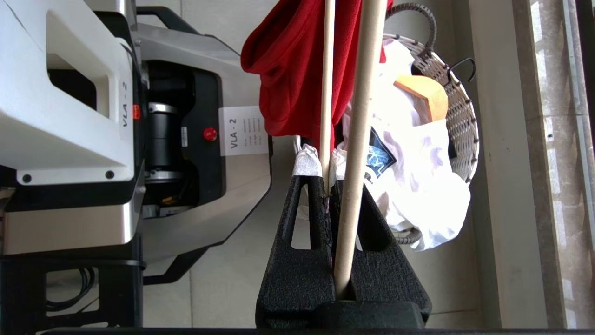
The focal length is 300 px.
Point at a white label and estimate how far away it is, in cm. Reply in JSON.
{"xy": [244, 141], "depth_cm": 63.2}
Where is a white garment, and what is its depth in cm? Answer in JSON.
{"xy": [420, 193], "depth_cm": 54.3}
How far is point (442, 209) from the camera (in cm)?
53.9
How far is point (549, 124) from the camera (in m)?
0.673
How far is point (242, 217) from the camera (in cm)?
62.8
